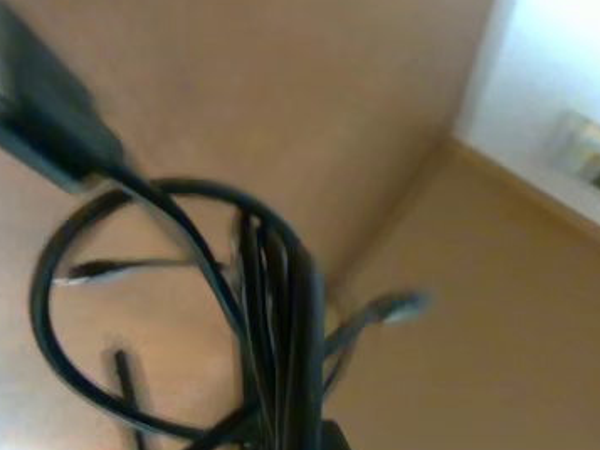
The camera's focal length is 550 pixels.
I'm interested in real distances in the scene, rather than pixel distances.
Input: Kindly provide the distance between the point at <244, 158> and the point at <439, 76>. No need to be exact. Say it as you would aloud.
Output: Thirty-two centimetres.
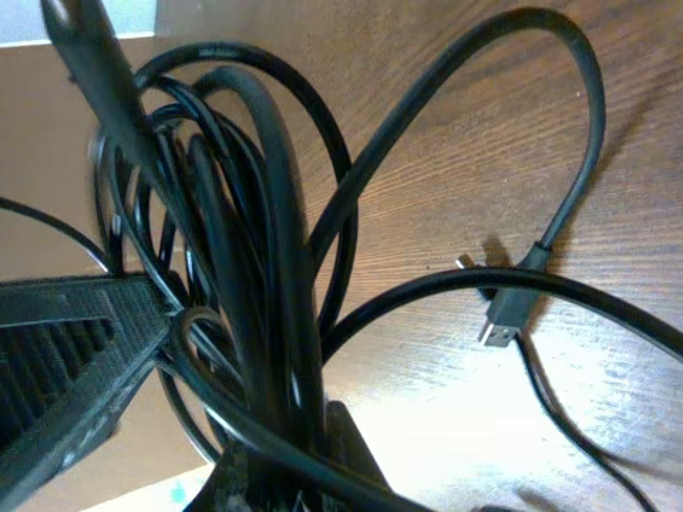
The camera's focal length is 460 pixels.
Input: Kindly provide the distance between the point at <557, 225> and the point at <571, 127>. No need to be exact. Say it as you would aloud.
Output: Three centimetres.
